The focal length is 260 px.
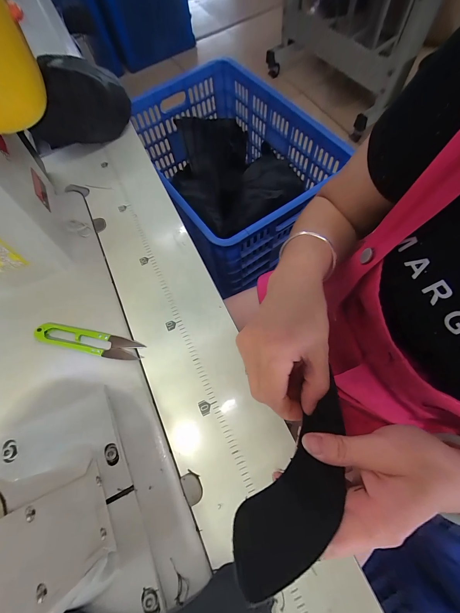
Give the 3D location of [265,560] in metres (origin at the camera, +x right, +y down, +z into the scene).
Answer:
(0.017, 0.122, 0.123)

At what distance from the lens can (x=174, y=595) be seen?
0.681 feet

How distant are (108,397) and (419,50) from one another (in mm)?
1668

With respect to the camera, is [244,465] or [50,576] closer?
[50,576]

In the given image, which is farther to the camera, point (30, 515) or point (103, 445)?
point (103, 445)

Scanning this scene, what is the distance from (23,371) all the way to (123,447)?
0.141 m

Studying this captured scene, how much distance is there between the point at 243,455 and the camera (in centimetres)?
24.7

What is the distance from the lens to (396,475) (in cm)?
15.9

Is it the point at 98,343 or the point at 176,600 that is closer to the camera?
the point at 176,600

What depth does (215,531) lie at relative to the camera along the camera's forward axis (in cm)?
22.8

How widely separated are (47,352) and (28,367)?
0.078ft

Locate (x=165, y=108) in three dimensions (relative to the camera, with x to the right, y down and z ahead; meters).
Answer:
(-0.192, -0.591, 0.764)

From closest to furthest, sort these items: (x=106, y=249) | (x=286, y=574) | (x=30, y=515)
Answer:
(x=286, y=574) → (x=30, y=515) → (x=106, y=249)

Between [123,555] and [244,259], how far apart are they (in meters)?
0.550

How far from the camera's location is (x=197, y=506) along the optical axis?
235mm

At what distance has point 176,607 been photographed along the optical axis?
0.202m

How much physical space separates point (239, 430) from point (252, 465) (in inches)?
1.27

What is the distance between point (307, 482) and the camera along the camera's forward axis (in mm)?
163

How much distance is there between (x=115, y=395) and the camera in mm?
269

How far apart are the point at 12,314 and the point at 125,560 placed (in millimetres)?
285

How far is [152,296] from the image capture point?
319 mm

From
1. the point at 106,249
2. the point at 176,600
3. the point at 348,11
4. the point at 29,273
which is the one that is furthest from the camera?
the point at 348,11

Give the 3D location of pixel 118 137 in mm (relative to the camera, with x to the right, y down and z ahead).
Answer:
(-184, -280, 423)
